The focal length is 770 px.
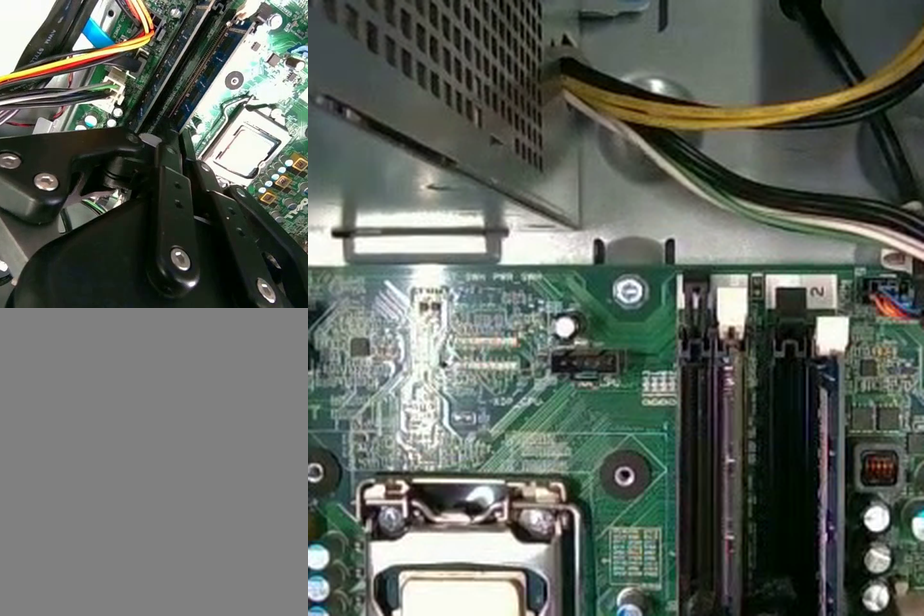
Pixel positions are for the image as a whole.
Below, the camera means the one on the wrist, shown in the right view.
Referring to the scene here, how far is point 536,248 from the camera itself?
18.9cm

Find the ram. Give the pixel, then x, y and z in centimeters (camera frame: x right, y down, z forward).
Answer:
(830, 469), at (4.3, 3.3, 15.0)

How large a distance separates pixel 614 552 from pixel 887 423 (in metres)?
0.07

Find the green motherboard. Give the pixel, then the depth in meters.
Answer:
(421,336), 0.187 meters

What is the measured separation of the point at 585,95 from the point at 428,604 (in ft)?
0.40

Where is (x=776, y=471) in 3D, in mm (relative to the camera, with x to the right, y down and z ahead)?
(35, 36, 165)

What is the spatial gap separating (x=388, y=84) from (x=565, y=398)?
0.11m

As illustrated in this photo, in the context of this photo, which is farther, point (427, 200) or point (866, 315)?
point (866, 315)

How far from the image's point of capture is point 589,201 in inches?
7.52

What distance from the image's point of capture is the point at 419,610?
0.595ft

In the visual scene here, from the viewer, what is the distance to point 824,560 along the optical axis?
15.0cm

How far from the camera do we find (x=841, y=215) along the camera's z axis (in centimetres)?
17.2

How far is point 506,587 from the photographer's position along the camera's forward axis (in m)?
0.18

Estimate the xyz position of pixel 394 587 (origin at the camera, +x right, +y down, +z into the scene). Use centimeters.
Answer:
(-5.2, 6.6, 18.4)

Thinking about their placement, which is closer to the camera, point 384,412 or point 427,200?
point 427,200

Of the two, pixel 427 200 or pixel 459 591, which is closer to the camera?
pixel 427 200

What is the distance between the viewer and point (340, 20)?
2.83 inches

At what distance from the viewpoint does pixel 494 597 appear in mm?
179

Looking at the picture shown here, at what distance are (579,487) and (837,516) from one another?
0.06m
